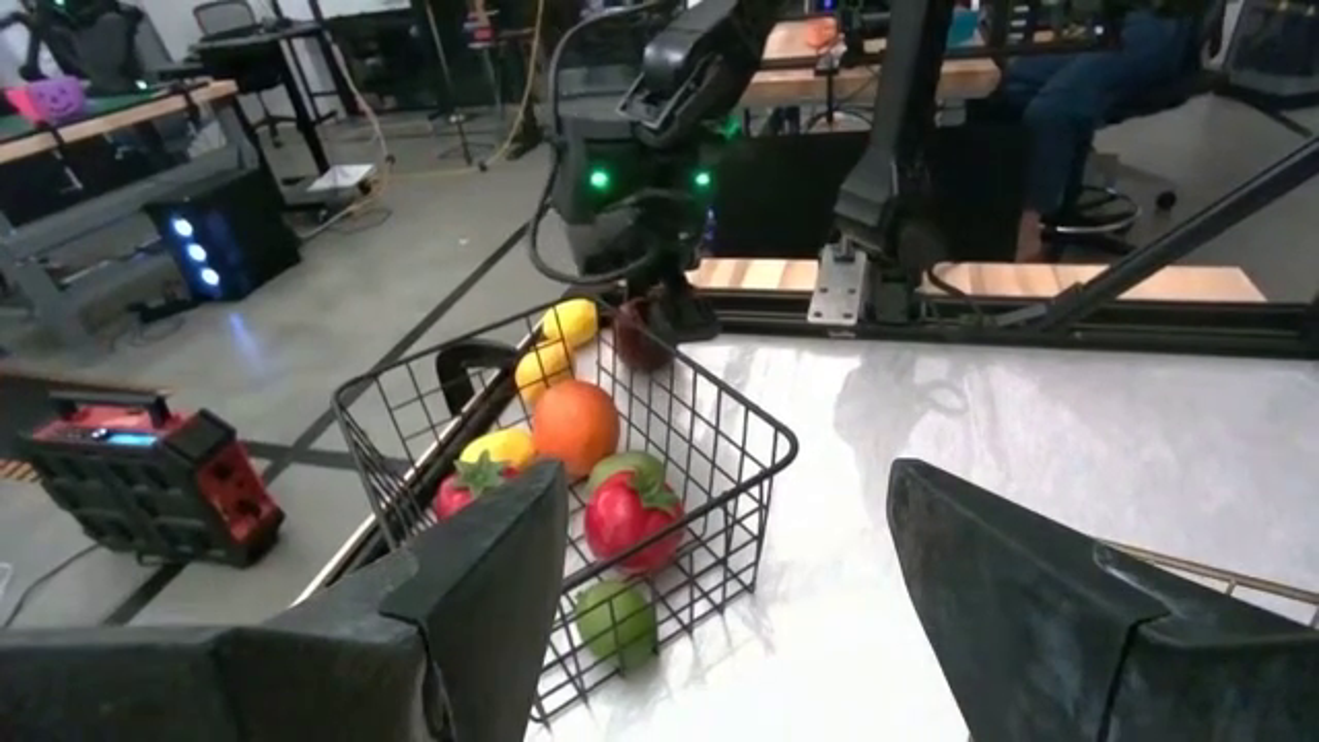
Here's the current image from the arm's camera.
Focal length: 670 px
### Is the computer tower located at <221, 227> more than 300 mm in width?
yes

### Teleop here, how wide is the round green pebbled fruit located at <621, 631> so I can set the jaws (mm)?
48 mm

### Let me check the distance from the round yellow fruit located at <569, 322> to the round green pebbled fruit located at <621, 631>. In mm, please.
379 mm

